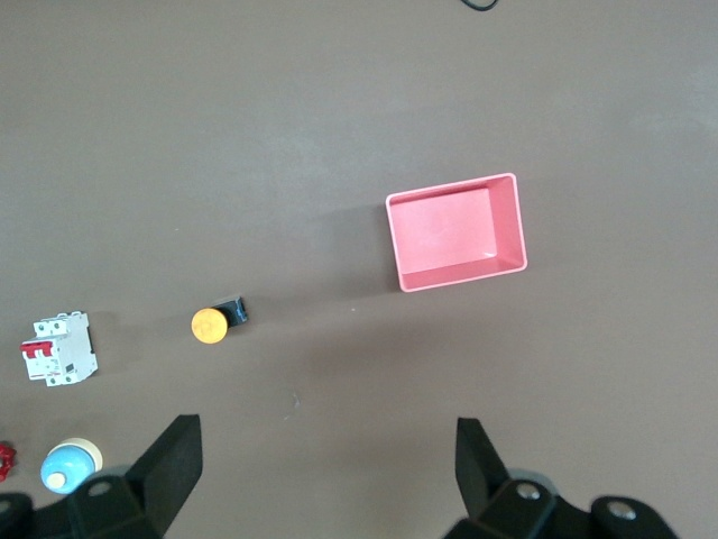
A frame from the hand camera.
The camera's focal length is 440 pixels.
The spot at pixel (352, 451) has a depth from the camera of 574 mm.
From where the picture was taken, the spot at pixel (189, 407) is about 557 mm away.
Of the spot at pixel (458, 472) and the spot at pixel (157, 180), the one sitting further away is the spot at pixel (157, 180).
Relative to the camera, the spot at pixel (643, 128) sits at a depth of 539 mm.
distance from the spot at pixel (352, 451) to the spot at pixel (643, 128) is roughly 556 mm
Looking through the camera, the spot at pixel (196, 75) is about 508 mm away.
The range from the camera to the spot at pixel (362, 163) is 529 mm.
